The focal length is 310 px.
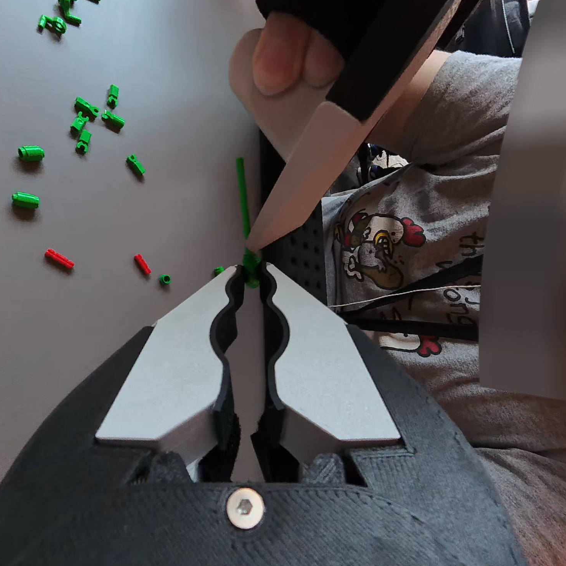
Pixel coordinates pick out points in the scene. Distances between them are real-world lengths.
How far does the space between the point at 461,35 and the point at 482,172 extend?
65.22 inches

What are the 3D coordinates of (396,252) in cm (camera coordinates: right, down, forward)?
(12.6, -3.3, 36.7)

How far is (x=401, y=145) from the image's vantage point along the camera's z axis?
1.236 ft

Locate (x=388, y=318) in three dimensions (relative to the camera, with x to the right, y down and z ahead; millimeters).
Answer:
(122, 43, 377)

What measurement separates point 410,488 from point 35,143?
0.778ft

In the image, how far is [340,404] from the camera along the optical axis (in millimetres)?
71

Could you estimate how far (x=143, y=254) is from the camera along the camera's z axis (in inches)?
8.56

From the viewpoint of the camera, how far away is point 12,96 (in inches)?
6.57

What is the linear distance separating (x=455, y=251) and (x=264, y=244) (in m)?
0.278

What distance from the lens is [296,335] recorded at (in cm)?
9.1

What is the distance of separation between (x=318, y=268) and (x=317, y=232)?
0.145 feet

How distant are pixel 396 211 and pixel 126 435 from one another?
1.178ft

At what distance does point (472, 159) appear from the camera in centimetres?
34.1

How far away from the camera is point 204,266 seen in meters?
0.261

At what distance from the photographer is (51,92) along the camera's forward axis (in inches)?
7.25

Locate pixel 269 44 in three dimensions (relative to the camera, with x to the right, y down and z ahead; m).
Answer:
(-0.005, -0.078, 0.105)

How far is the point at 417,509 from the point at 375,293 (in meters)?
0.335

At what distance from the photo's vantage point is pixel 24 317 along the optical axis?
0.157m
